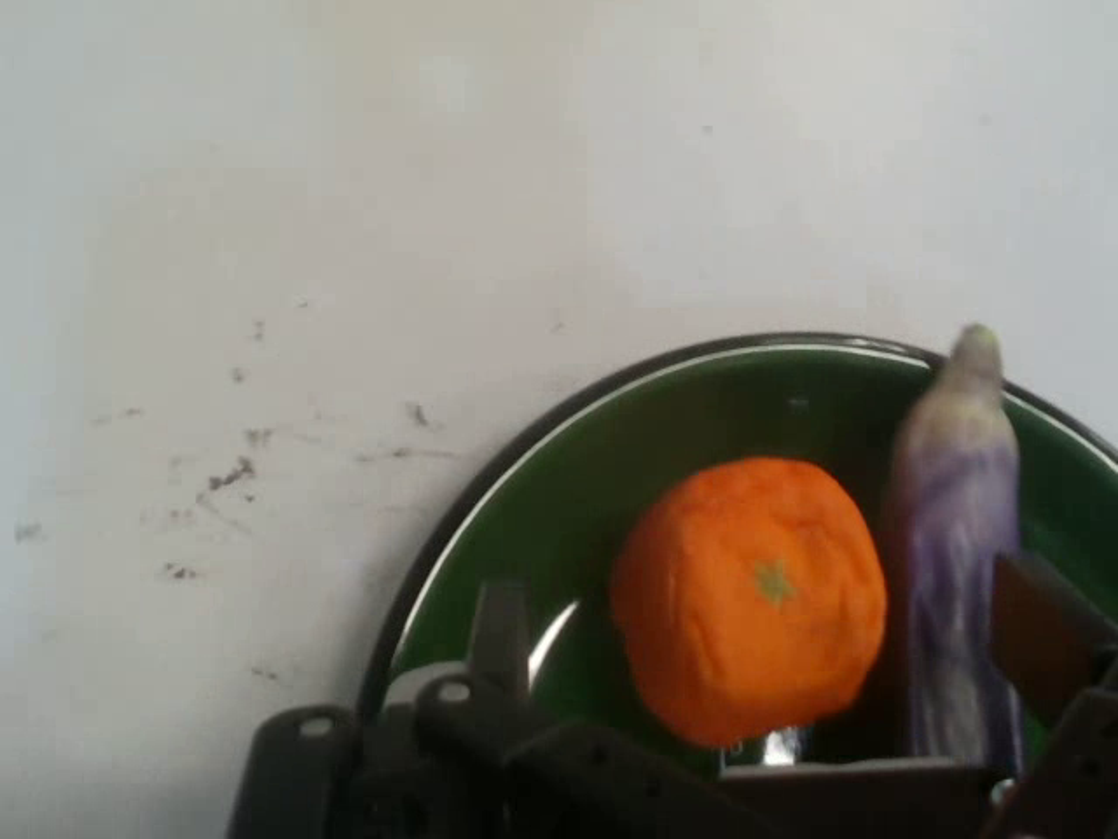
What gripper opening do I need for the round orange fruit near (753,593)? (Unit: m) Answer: approximately 0.062 meters
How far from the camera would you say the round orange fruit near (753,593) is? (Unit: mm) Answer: approximately 226 millimeters
